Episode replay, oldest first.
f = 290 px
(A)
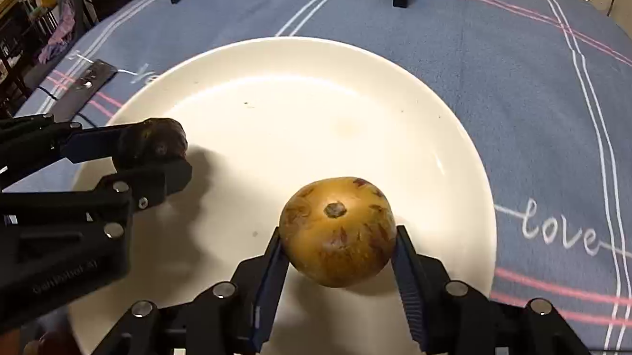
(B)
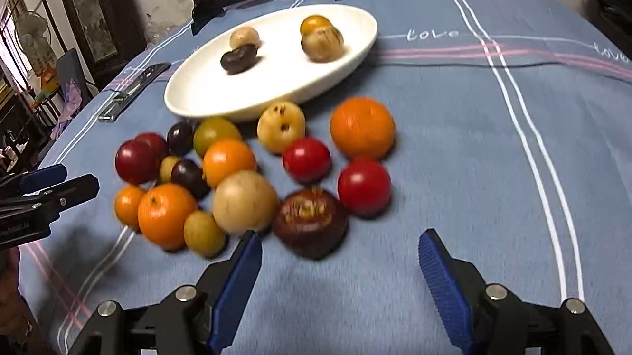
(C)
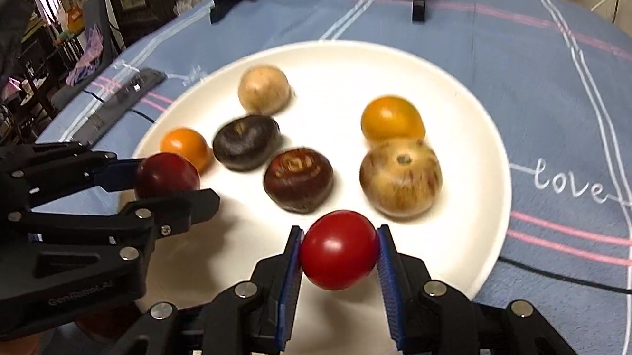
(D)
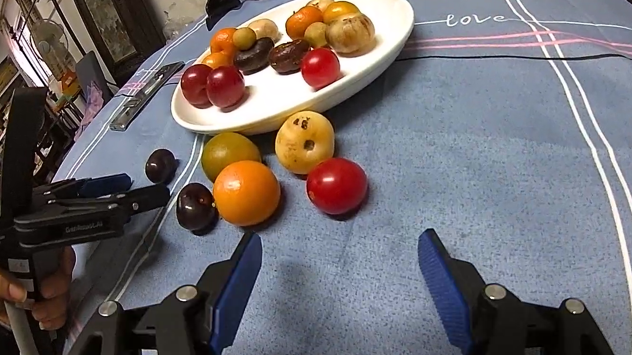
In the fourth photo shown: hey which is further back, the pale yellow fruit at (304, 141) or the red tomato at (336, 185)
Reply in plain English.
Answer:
I'd go with the pale yellow fruit.
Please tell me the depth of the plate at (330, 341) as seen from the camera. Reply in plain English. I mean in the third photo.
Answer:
That's 11.7 cm.
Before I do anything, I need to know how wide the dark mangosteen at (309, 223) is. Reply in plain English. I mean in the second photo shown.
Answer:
Probably around 4.0 cm.
